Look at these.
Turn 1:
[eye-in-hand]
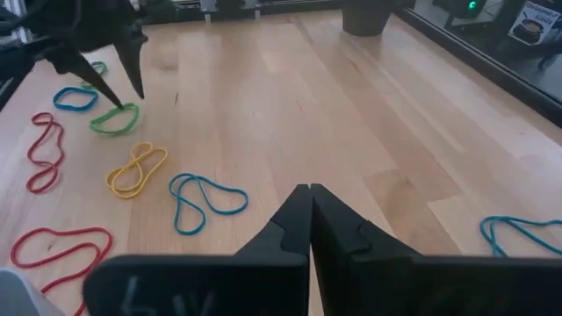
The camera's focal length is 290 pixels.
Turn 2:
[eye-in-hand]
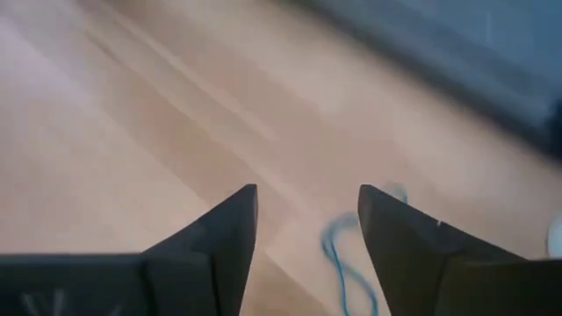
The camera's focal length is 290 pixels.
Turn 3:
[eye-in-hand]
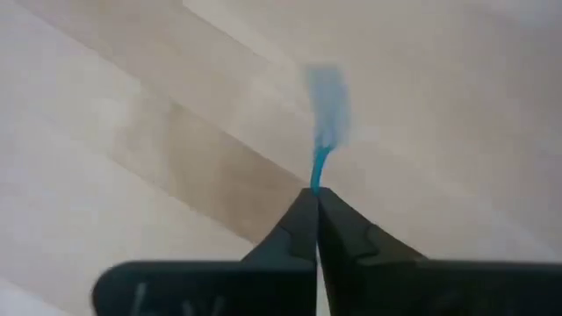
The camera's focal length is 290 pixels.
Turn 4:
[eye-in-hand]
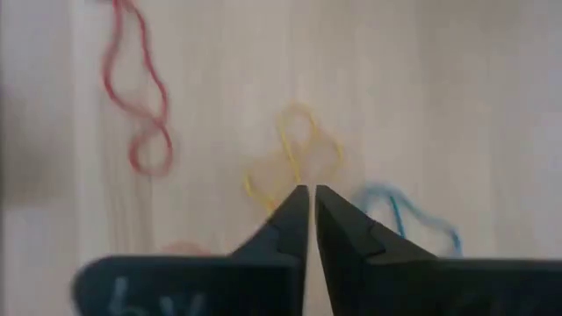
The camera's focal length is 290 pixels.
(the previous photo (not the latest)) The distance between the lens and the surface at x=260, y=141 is 0.158 m.
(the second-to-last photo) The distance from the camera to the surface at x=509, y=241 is 0.169 m.
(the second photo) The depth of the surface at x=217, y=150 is 0.273 m.
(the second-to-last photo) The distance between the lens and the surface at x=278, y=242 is 0.066 m.
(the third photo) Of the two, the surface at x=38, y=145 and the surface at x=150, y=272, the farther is the surface at x=38, y=145.
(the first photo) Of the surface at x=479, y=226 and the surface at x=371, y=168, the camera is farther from the surface at x=371, y=168.
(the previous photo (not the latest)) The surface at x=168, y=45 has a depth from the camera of 0.151 m.
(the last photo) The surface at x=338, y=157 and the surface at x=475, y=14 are 0.145 m apart.
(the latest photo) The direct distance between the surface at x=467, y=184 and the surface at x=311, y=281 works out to 0.129 m.
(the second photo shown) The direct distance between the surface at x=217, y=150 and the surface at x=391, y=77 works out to 0.214 m.
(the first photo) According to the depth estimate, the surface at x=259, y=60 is 0.490 m from the camera.
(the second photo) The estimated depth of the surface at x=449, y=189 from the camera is 0.266 m.
